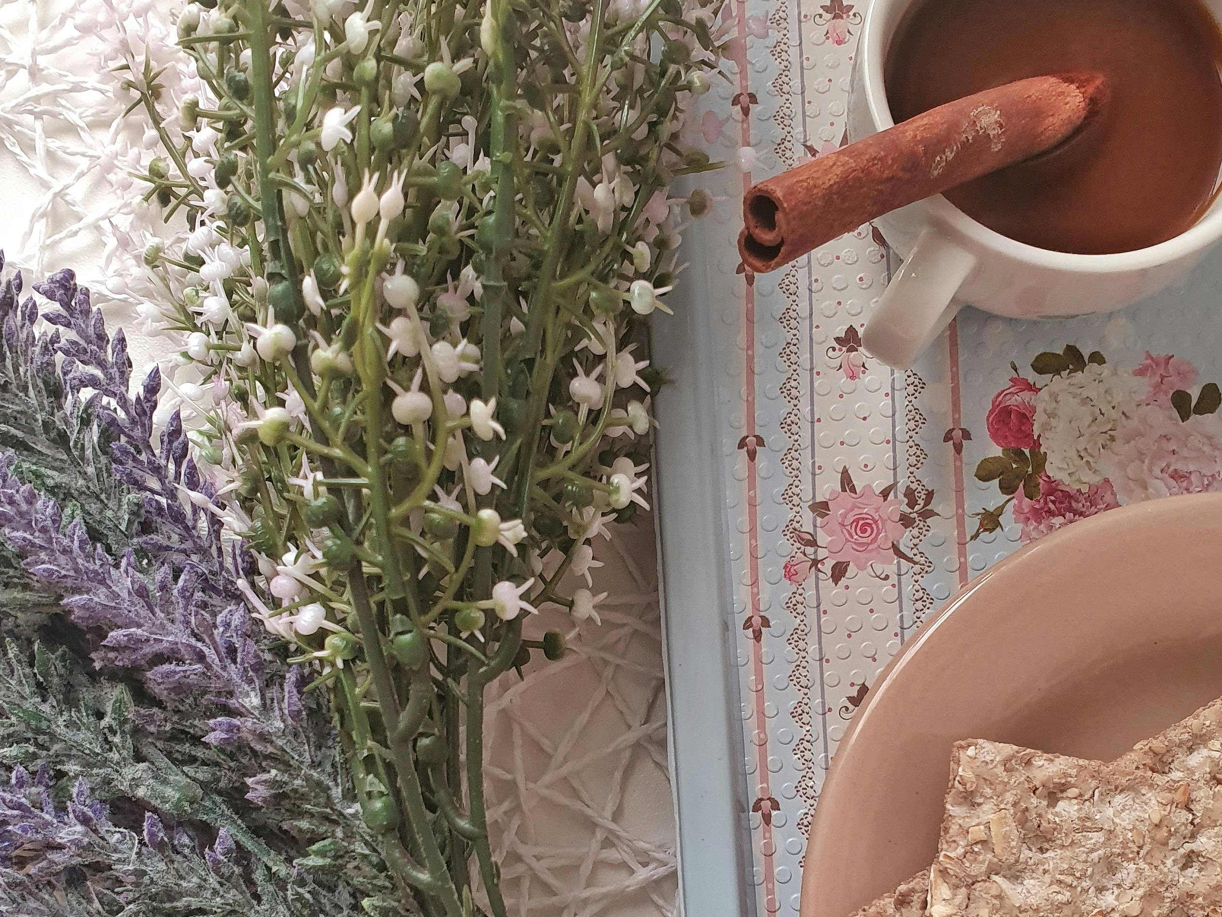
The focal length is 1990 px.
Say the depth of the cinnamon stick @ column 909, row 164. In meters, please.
0.336
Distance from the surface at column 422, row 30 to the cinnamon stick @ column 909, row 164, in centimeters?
8.5
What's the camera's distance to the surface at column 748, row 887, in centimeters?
39.5
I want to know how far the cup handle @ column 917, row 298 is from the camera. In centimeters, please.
35.5
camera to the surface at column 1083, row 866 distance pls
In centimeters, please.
36.8
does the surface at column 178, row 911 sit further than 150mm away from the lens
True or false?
true
